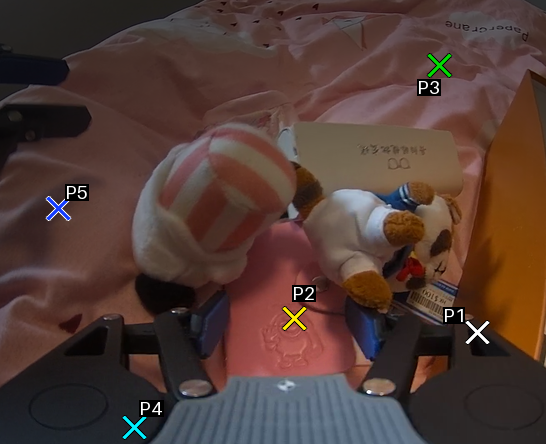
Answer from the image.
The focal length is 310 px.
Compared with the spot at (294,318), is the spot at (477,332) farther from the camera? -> no
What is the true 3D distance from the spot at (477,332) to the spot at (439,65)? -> about 31.5 centimeters
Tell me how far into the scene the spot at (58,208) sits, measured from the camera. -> about 13.0 centimeters
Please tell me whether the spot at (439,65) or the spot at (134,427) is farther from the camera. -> the spot at (439,65)
